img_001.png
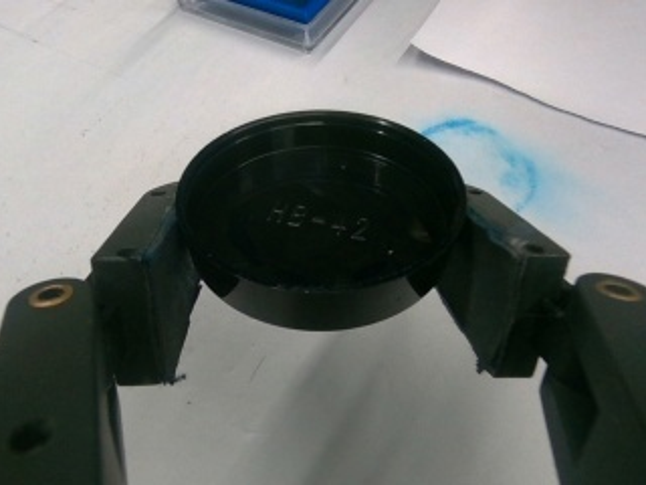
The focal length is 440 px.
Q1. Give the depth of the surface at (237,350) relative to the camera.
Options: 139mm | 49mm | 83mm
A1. 139mm

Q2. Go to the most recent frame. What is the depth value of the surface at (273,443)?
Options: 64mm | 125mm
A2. 125mm

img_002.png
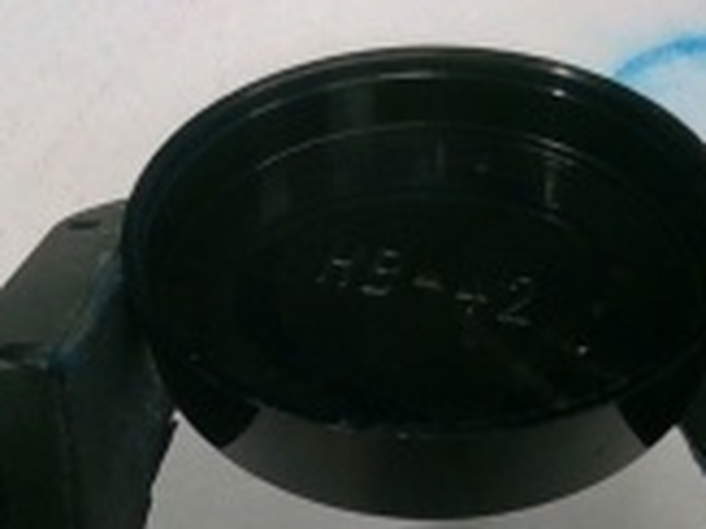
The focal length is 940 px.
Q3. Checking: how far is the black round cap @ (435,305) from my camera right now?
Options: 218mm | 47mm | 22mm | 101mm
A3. 101mm

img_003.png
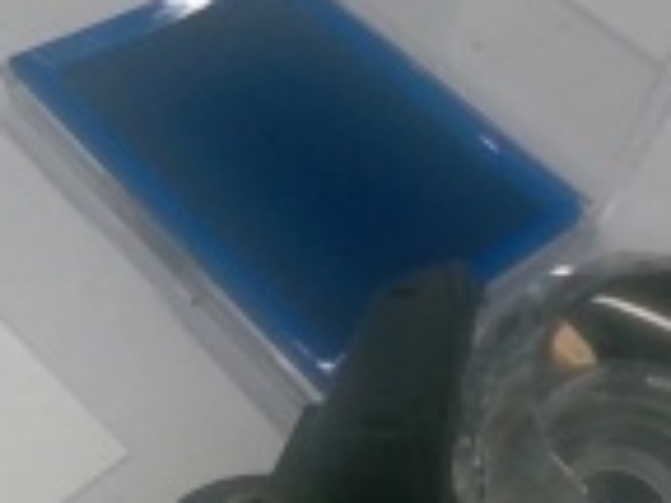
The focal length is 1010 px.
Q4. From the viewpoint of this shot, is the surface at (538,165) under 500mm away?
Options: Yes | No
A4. Yes

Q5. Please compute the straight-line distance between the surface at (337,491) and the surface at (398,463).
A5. 5mm

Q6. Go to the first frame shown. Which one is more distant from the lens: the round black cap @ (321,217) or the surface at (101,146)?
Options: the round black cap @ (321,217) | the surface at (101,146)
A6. the surface at (101,146)

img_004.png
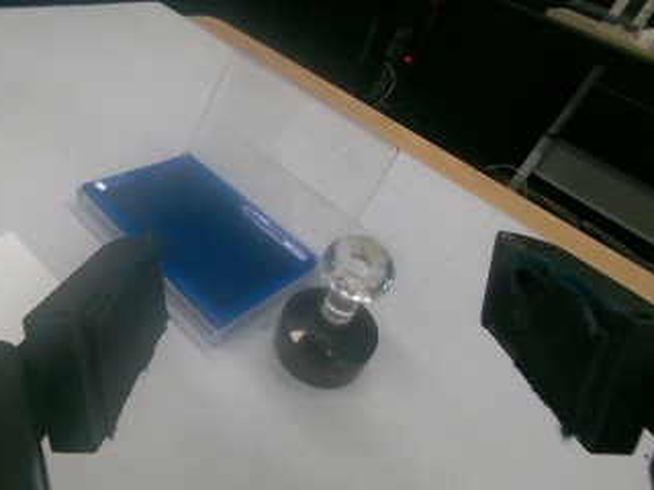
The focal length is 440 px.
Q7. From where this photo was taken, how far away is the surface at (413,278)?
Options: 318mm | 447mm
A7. 318mm

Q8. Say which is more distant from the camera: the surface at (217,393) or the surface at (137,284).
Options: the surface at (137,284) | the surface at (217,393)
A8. the surface at (217,393)

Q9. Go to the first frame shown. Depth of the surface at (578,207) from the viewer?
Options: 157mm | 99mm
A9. 157mm

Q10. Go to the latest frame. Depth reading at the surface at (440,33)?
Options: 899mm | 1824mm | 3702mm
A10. 1824mm

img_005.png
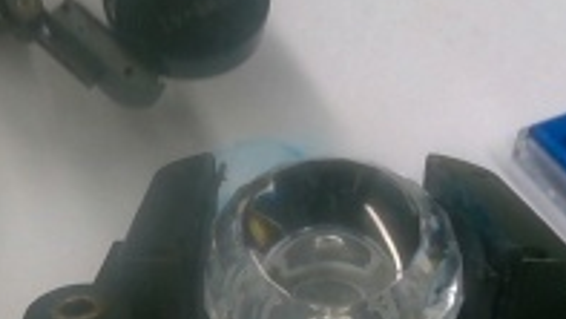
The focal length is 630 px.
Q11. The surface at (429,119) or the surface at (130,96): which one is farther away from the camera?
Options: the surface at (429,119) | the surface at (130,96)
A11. the surface at (429,119)

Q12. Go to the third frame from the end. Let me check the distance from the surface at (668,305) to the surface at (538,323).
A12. 12mm

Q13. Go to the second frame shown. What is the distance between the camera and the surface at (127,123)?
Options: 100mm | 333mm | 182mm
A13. 182mm

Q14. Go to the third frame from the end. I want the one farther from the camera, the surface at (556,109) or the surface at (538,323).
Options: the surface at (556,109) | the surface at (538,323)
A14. the surface at (556,109)

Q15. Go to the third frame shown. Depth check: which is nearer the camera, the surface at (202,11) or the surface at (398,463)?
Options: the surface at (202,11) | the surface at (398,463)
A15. the surface at (398,463)

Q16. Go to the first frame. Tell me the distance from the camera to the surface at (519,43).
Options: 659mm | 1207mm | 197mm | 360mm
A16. 197mm

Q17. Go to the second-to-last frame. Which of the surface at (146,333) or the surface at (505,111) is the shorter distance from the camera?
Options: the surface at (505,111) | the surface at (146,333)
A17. the surface at (146,333)

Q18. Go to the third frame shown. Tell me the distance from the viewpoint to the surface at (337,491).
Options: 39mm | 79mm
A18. 79mm

